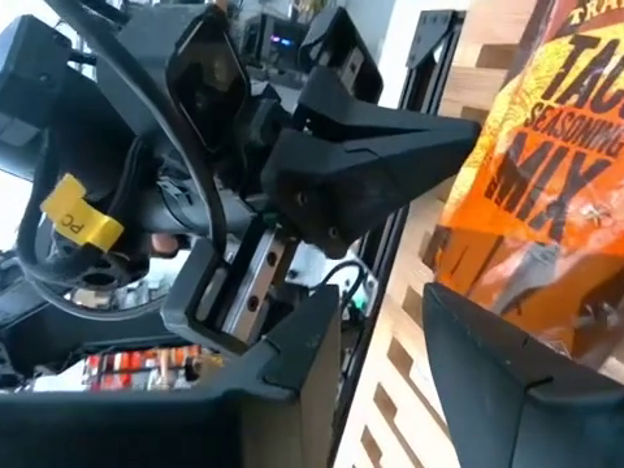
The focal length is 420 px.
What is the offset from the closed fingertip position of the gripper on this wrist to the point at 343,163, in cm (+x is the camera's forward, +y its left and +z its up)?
(5.4, 0.7, 4.5)

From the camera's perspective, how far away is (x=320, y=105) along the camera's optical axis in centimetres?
17.8

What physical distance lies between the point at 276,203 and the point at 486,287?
0.274 ft

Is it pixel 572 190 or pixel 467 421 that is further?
pixel 572 190

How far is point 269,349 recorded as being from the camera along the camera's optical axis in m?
0.07

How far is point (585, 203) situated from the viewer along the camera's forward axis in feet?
0.32

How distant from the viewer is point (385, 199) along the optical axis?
171 mm

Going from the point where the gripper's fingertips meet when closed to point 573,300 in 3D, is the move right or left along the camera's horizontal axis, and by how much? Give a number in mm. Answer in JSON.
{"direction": "right", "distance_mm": 47}

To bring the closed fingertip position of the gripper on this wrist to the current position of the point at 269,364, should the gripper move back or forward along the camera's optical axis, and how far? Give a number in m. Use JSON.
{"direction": "back", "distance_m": 0.045}

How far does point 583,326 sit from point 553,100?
0.197 ft

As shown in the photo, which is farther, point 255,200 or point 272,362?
point 255,200

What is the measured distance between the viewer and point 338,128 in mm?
176

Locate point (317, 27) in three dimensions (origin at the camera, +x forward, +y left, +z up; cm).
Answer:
(21.9, -0.3, 10.8)

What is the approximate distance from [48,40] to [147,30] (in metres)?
0.06

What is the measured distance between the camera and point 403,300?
184mm

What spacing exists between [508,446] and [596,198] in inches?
2.61

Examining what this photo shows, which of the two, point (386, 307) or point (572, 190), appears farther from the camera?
point (386, 307)

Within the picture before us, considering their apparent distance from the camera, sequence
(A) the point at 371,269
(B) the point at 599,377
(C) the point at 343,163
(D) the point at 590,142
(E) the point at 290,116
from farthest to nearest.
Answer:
1. (A) the point at 371,269
2. (E) the point at 290,116
3. (C) the point at 343,163
4. (D) the point at 590,142
5. (B) the point at 599,377

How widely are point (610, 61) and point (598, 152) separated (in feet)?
0.07

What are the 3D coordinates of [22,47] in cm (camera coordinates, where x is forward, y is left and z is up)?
(18.3, 12.1, 7.8)

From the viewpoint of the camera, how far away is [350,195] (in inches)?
6.78

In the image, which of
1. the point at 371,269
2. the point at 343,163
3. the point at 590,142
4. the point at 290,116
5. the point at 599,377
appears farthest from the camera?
the point at 371,269

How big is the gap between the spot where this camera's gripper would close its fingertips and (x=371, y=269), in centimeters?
41.6

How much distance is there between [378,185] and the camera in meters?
0.17

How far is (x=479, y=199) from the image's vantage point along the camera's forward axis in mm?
124

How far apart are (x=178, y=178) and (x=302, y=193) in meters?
0.06

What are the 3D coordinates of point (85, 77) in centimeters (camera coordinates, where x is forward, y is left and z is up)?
(20.1, 10.5, 7.3)
